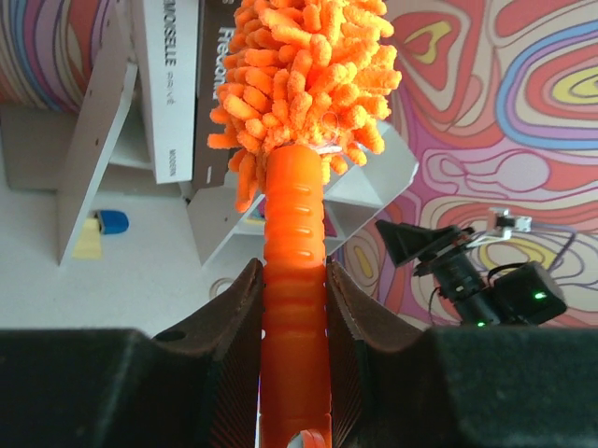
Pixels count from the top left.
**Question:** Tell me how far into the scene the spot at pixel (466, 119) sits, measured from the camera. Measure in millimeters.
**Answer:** about 787 millimeters

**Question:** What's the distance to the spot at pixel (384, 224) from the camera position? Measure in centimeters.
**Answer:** about 55.0 centimeters

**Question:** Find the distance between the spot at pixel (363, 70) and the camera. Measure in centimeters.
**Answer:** about 15.2 centimeters

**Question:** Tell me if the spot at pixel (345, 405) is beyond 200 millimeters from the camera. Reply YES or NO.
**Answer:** NO

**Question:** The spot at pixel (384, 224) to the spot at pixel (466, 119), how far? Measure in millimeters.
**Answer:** about 402 millimeters

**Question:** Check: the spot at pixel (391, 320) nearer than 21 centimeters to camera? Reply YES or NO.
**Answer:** YES

